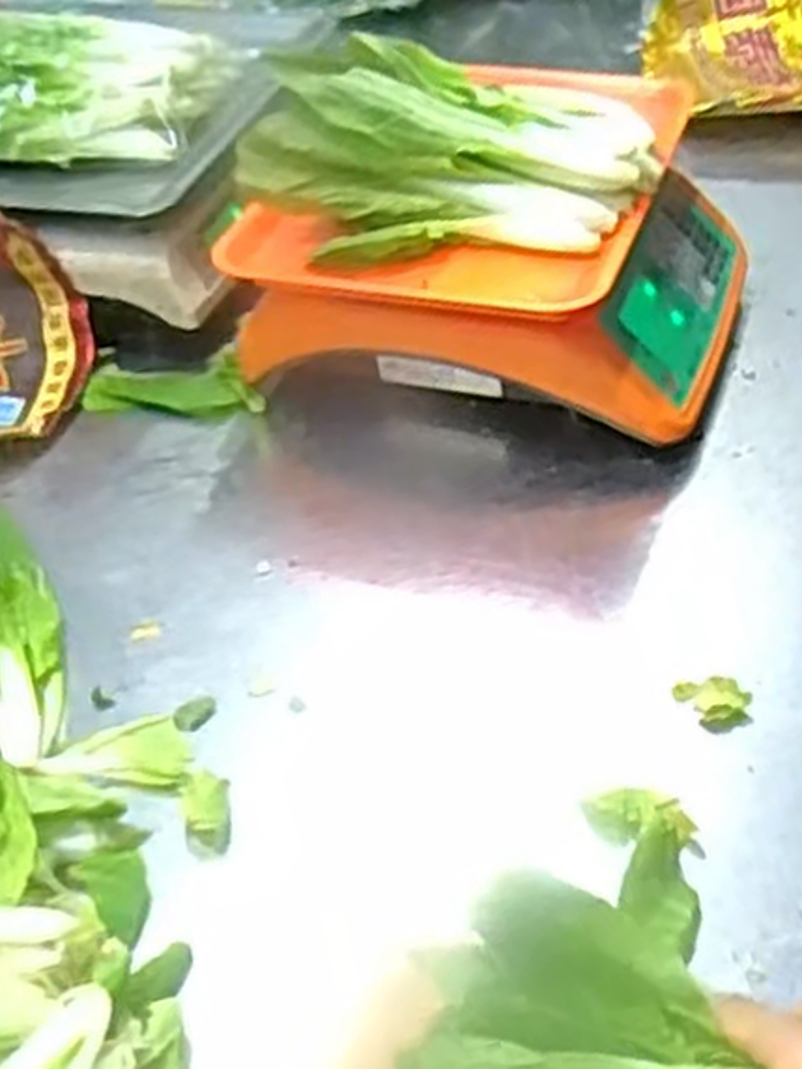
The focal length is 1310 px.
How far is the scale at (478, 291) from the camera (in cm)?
86.4
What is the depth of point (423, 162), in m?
0.724
